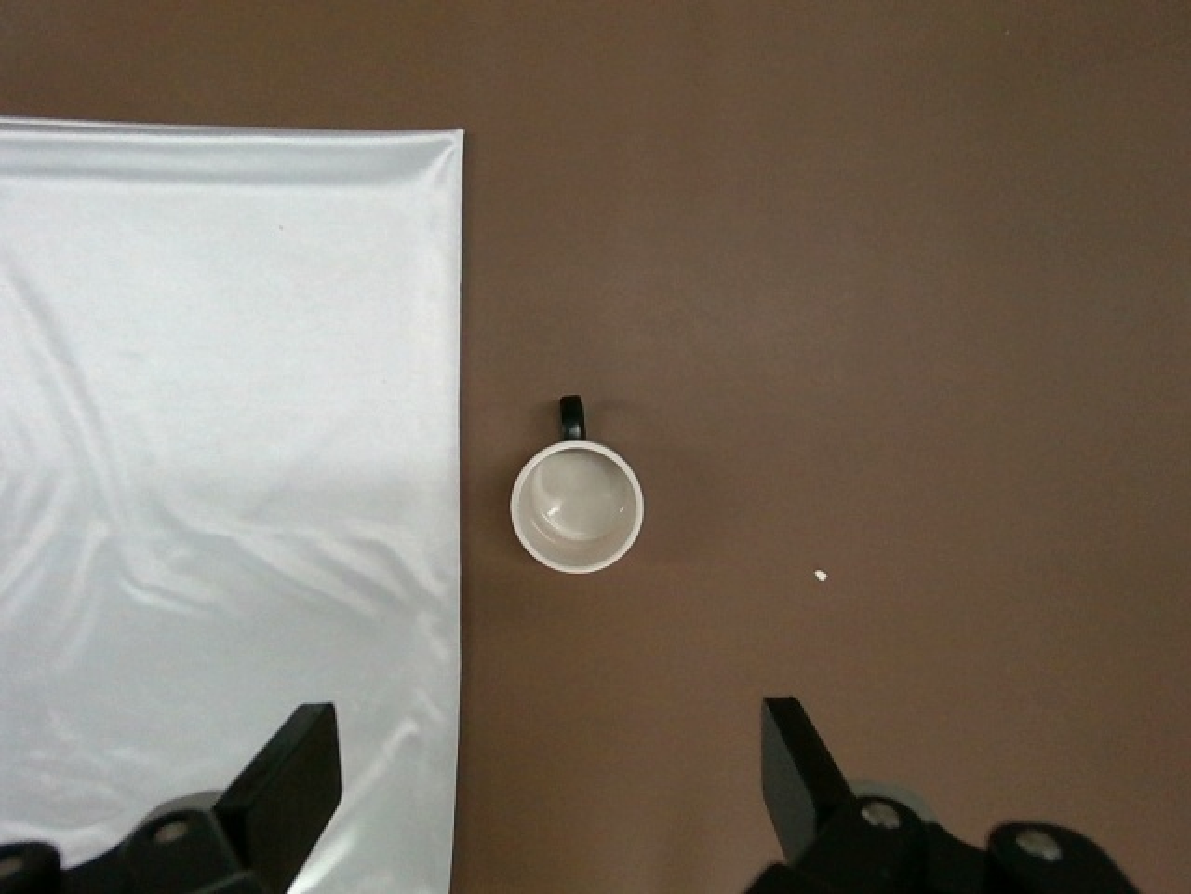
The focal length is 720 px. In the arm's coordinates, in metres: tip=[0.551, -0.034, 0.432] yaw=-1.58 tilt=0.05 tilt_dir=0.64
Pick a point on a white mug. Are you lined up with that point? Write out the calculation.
White mug: pixel (581, 507)
Going straight down, the gripper lands at: (599, 482)
Error right in the picture ≈ -0.015 m
Error up in the picture ≈ -0.021 m
Picture right, in the arm's axes = (cos(yaw), sin(yaw)) = (cos(-1.58), sin(-1.58)) = (-0.009, -1.000)
Picture up, in the arm's axes = (-sin(yaw), cos(yaw)) = (1.000, -0.009)
Move = error right · picture right + error up · picture up = -0.015 · (-0.009, -1.000) + (-0.021) · (1.000, -0.009) = (-0.021, 0.015) m
New position = tip + move = (0.551, -0.034) + (-0.021, 0.015) = (0.530, -0.019) m
Length of the move = √((-0.021)² + 0.015²) = 0.026 m
Lined up (within 0.02 m)? 0.026 ≥ 0.02, so no
